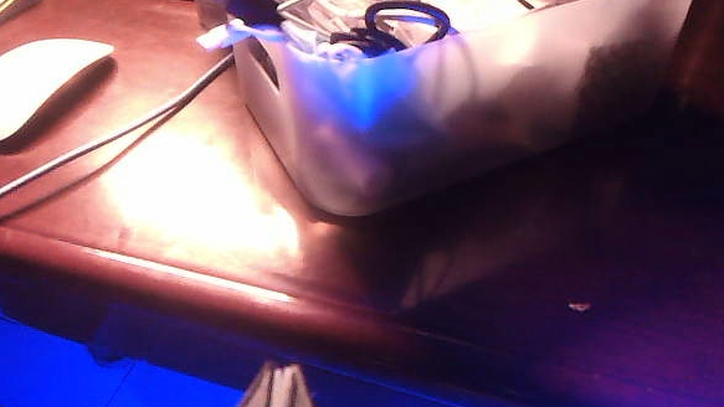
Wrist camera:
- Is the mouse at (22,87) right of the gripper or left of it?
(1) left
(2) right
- 1
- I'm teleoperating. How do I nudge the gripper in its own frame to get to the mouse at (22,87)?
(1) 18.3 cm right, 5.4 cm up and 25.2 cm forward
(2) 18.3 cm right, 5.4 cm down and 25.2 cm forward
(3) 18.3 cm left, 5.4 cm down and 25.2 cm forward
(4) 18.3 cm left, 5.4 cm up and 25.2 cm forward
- 3
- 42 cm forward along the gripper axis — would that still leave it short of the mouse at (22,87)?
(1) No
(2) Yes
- 1
